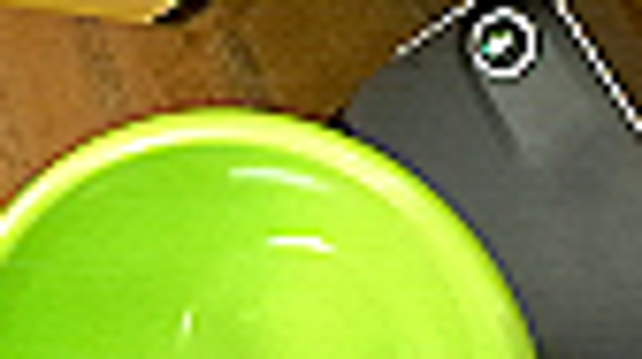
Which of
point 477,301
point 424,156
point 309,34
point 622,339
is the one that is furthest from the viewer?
point 309,34

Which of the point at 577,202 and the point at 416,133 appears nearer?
the point at 577,202

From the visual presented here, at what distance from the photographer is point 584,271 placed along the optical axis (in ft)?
1.629

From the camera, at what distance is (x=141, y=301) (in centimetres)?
16.4

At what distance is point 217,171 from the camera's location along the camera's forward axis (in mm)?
150

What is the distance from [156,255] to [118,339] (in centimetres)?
2.0

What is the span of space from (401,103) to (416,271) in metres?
0.466

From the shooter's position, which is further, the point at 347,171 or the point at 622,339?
the point at 622,339

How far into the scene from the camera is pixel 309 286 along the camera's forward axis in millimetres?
162

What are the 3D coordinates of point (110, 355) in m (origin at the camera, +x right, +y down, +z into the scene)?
(-0.045, 0.038, 0.163)

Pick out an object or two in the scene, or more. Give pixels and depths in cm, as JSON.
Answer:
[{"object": "bright green bowl", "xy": [233, 316], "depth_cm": 16.7}]

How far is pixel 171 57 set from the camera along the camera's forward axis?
117.6cm

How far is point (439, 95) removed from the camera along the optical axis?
57.7 cm

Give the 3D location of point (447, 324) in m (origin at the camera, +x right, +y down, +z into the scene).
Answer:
(0.027, 0.031, 0.148)

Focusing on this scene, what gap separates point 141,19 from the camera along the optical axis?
107.0 centimetres

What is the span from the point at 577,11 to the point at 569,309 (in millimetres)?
235

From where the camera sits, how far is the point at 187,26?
1147mm

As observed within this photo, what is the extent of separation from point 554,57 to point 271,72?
1.973 feet
